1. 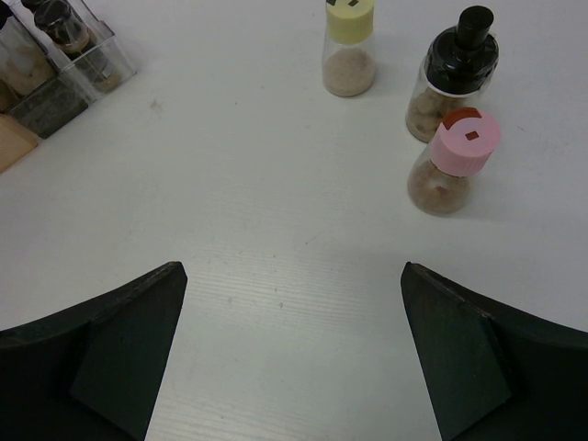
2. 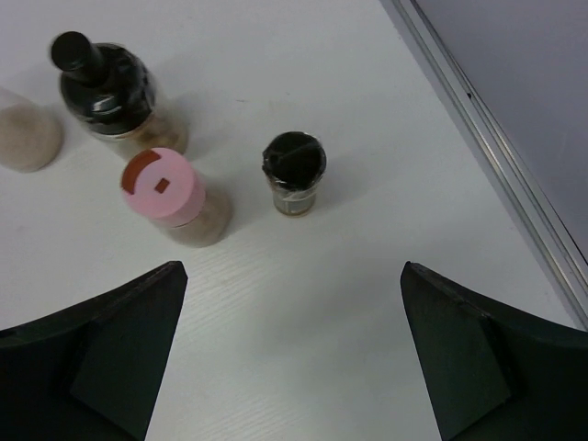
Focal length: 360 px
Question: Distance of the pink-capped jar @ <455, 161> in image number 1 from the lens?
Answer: Approximately 11.1 in.

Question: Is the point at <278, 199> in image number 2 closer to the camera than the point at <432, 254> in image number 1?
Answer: Yes.

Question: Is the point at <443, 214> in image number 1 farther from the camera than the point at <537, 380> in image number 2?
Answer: Yes.

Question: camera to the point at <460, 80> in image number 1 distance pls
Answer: Approximately 12.0 in.

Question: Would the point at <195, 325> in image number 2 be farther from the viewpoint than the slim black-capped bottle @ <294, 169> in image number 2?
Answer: Yes.

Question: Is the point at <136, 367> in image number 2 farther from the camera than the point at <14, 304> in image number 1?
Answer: No.

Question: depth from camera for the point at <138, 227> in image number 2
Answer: Approximately 12.8 in.

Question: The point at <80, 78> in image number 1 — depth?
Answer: Approximately 17.3 in.

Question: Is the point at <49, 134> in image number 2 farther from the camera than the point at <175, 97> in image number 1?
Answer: No.

